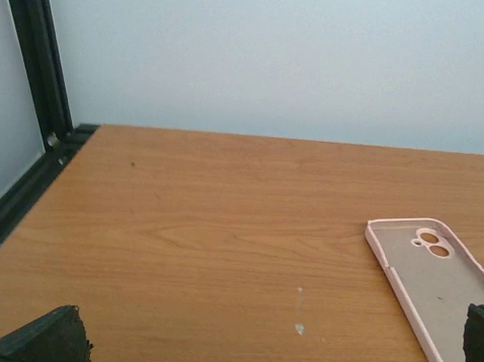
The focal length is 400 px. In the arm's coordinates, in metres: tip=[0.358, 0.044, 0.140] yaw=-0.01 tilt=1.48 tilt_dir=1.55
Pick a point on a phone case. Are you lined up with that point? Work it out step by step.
Phone case: at (435, 277)
Spot straight below the gripper: below the image
Offset right in the image ~ 0.139 m
Offset up in the image ~ 0.168 m
Image right, in the arm's axes = (cos(yaw), sin(yaw)) = (cos(-0.01), sin(-0.01)) = (1.000, -0.010)
Image up, in the arm's axes = (-sin(yaw), cos(yaw)) = (0.010, 1.000)
Move = offset right * image right + offset up * image up = 0.139 * (1.000, -0.010) + 0.168 * (0.010, 1.000) = (0.141, 0.167) m
New position = tip + move = (0.358, 0.044) + (0.141, 0.167) = (0.499, 0.211) m
Length of the move = sqrt(0.141**2 + 0.167**2) = 0.219 m
Lined up (within 0.02 m)? 0.219 >= 0.02, so no
